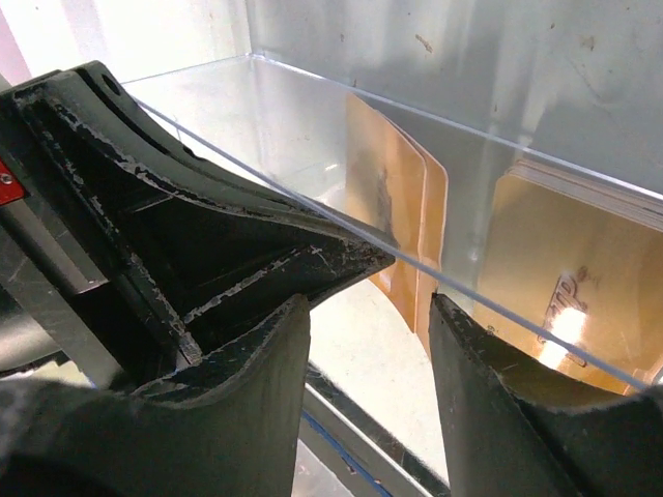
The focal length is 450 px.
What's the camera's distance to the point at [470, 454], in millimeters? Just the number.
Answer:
84
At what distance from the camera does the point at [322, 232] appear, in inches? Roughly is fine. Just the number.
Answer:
6
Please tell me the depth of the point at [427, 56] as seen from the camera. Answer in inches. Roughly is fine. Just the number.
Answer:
5
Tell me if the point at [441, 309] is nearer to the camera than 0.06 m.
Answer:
no
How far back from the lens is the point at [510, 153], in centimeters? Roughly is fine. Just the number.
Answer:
13
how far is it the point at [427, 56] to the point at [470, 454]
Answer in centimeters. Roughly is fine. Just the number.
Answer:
11
